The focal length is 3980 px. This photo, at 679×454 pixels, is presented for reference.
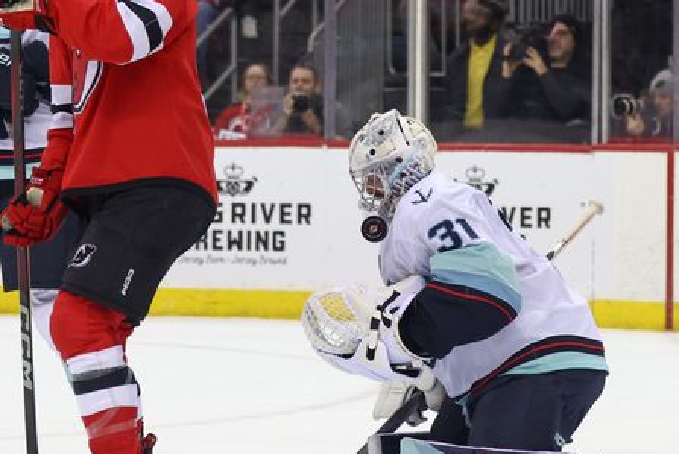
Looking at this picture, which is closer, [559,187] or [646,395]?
[646,395]

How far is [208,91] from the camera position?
1677 cm

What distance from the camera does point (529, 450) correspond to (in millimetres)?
6859

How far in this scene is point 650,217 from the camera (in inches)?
601

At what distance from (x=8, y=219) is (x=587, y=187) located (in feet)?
27.7

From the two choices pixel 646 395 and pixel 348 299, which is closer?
pixel 348 299

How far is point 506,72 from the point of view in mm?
16385

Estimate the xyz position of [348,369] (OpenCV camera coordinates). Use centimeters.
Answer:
(2, 25, 687)

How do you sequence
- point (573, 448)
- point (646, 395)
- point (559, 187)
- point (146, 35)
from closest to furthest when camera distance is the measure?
point (146, 35)
point (573, 448)
point (646, 395)
point (559, 187)

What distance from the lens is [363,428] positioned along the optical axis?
33.6ft

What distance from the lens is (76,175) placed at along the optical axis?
6967 millimetres

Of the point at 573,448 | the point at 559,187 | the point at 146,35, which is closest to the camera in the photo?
the point at 146,35

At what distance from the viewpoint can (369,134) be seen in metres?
7.00

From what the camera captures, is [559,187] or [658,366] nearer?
[658,366]

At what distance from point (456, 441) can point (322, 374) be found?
512cm

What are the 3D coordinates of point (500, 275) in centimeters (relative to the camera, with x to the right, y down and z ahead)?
(27, 8, 664)

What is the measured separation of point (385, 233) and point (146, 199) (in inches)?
16.7

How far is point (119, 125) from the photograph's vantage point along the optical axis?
6.91 metres

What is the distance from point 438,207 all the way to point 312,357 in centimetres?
675

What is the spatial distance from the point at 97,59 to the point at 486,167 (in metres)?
8.94

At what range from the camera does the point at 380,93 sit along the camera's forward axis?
1636 cm

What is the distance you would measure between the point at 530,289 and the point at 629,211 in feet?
27.4

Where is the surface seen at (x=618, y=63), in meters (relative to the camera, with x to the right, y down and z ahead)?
(1.10, -0.65, 15.72)
